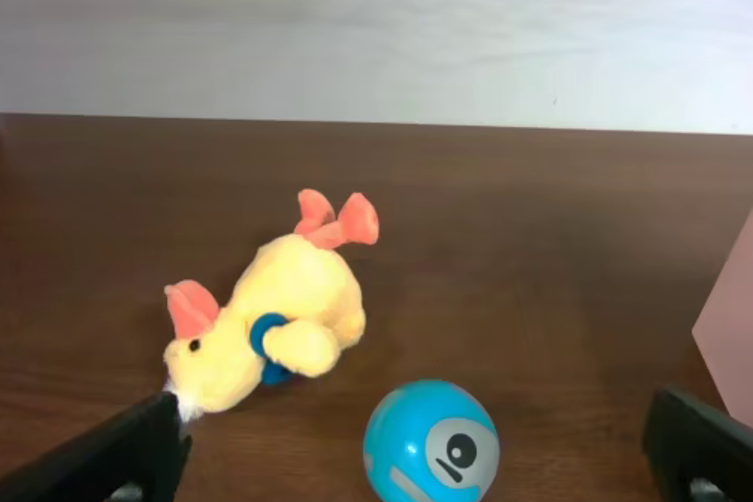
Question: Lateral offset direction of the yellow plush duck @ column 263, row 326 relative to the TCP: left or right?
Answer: left

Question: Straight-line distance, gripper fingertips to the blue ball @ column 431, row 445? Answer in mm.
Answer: 102 mm

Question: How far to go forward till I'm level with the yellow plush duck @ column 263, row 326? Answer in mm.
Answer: 133 mm

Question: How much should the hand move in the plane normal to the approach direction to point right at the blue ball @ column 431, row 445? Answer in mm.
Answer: right 5 mm / down 80 mm

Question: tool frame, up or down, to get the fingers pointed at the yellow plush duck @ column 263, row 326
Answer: down

